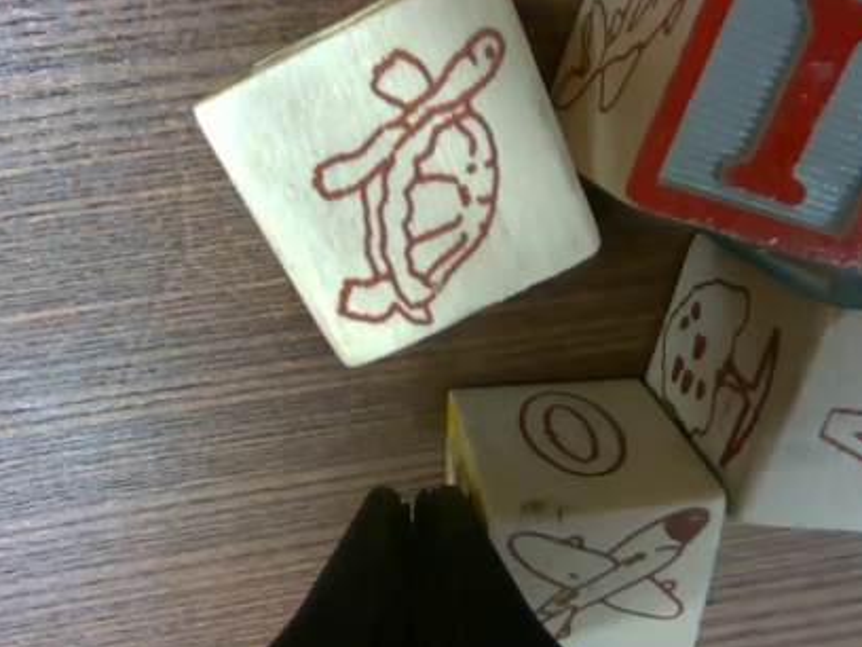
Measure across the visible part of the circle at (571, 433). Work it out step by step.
True span ~ 1.6 cm
Edge pixels: (521, 412), (624, 456)
Apparent span = sqrt((624 - 521)**2 + (456 - 412)**2) = 112 px
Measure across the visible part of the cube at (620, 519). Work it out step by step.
True span ~ 3.0 cm
Edge pixels: (486, 519), (721, 519)
Apparent span = 721 - 486 = 235 px
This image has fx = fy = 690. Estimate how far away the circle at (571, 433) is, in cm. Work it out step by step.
Distance from the camera = focal length * true span / apparent span = 690 * 1.6 / 112 = 9.9 cm
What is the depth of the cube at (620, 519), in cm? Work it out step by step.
Distance from the camera = focal length * true span / apparent span = 690 * 3.0 / 235 = 8.8 cm
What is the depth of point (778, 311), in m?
0.082
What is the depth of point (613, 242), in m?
0.101
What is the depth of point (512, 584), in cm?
6.6
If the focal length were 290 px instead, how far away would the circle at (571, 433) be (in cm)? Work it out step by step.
Distance from the camera = focal length * true span / apparent span = 290 * 1.6 / 112 = 4.1 cm
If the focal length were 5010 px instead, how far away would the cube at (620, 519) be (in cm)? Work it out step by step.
Distance from the camera = focal length * true span / apparent span = 5010 * 3.0 / 235 = 64.0 cm
